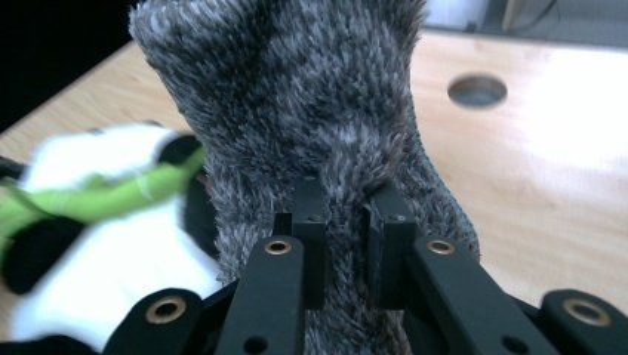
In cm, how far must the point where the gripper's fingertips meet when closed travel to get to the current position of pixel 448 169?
16.9

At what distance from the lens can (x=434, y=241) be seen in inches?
2.87

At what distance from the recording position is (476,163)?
248 mm

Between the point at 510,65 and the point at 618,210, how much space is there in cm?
16.4

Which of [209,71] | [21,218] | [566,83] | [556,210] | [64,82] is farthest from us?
[64,82]

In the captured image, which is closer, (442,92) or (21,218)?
(21,218)

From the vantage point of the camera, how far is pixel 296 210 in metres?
0.081

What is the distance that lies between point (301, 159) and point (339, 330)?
5.0 centimetres

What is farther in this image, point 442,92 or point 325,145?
point 442,92

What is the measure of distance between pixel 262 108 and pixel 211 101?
0.014 metres

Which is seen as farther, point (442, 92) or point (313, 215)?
point (442, 92)

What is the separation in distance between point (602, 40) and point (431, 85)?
1.349 metres

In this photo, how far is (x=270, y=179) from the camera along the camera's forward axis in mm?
101

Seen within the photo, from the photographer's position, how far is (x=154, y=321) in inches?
2.11

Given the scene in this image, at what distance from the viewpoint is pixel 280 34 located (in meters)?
0.087

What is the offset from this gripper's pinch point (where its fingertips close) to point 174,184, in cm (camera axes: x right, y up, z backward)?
(-8.2, 0.3, -5.8)

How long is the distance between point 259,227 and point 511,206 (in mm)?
194

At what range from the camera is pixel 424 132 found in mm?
279

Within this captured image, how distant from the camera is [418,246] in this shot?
0.071m

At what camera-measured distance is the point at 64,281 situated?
5.90 inches

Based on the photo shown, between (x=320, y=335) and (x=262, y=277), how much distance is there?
1.67 inches

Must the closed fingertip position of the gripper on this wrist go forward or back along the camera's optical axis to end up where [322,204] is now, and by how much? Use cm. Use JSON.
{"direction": "back", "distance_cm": 2.9}

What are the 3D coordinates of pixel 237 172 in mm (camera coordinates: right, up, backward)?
(-24, 2, -102)

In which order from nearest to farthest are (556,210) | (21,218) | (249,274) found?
(249,274) < (21,218) < (556,210)

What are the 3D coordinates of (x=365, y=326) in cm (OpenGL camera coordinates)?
(1.4, -4.2, -8.9)

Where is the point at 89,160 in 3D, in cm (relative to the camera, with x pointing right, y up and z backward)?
(-13.3, 1.0, -19.1)

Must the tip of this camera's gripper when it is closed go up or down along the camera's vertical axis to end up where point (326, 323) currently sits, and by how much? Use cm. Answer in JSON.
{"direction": "down", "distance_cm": 3.5}
